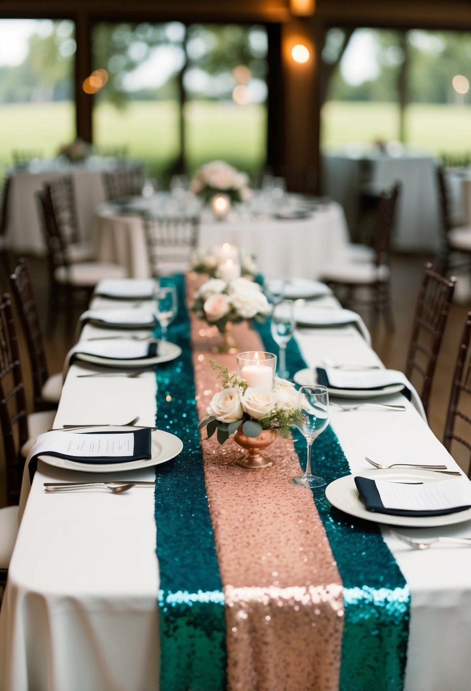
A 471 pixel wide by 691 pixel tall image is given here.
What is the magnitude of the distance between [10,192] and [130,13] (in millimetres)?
2686

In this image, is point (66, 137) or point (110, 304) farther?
point (66, 137)

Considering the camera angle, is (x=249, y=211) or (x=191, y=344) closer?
(x=191, y=344)

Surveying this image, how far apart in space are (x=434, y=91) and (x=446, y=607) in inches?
391

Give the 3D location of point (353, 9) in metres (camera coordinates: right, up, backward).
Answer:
(1.30, 3.70, -9.32)

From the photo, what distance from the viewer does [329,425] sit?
2.16 m

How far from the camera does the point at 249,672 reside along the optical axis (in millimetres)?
1423

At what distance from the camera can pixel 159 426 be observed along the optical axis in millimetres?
2148

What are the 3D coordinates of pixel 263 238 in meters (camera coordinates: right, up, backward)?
(0.19, 0.73, -5.77)

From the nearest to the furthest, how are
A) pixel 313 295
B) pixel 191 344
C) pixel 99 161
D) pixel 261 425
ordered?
pixel 261 425, pixel 191 344, pixel 313 295, pixel 99 161

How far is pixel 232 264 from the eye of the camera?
3.10m

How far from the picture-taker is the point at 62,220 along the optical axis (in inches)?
295

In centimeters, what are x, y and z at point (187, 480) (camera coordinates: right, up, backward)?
(-10, -29, -180)

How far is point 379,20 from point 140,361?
7.99 metres

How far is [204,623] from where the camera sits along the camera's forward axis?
4.58 ft

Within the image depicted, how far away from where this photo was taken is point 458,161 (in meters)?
10.3

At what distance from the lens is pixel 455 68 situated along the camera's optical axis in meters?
10.4

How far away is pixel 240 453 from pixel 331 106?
922 centimetres

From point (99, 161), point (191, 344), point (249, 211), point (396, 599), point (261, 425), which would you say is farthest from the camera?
point (99, 161)

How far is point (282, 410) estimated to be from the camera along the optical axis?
1.78m

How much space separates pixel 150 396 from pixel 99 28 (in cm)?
833

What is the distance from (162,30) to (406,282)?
4.35 m
